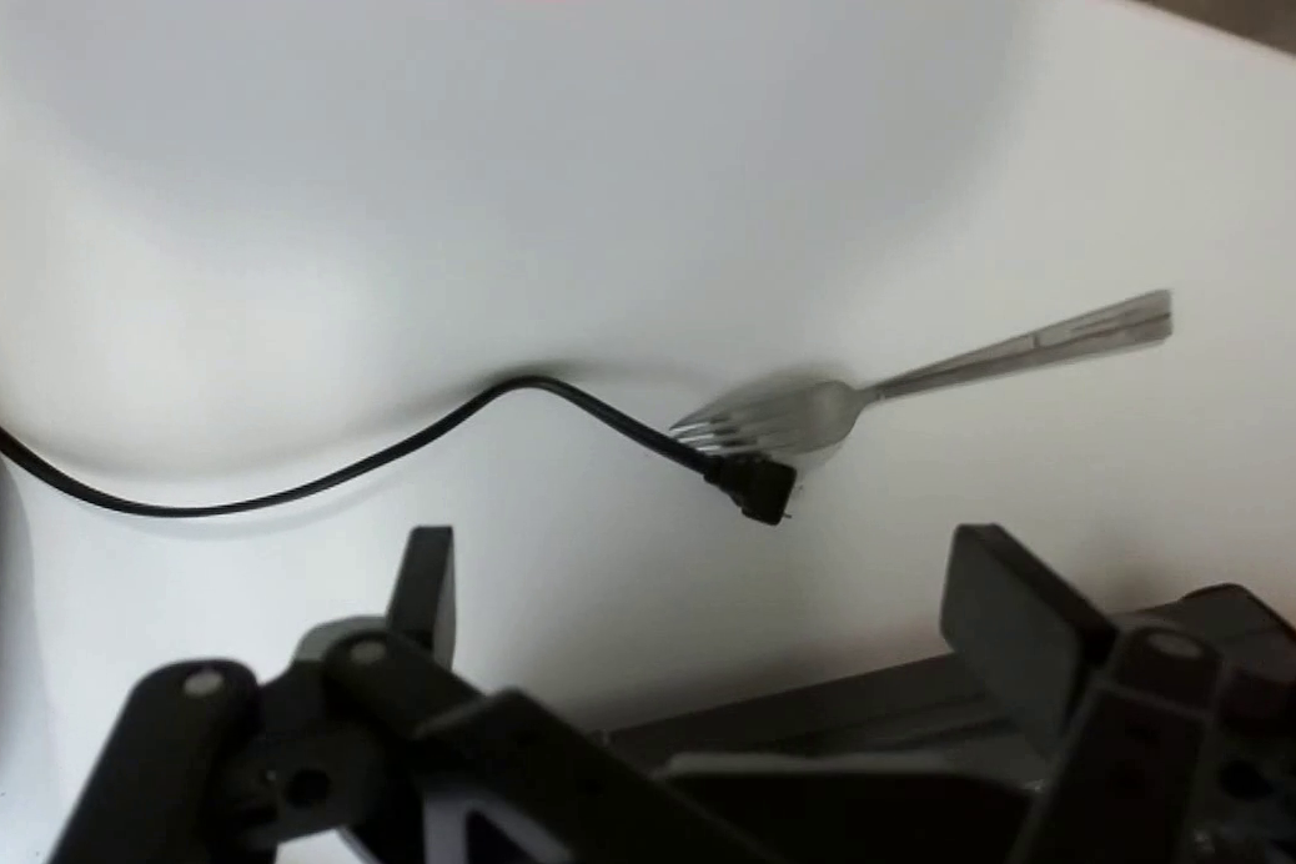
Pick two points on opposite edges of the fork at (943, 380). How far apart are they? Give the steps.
Physical size ~ 19.9 cm
Edge pixels: (687, 444), (1172, 325)
Apparent size = sqrt((1172 - 687)**2 + (444 - 325)**2) = 499 px
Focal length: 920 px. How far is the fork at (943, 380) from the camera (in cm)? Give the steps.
Depth = focal length * physical size / apparent size = 920 * 19.9 / 499 = 36.7 cm
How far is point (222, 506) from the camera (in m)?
0.38
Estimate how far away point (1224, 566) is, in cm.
41.6
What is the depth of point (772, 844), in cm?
8.1
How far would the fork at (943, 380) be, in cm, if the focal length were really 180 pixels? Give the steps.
Depth = focal length * physical size / apparent size = 180 * 19.9 / 499 = 7.2 cm
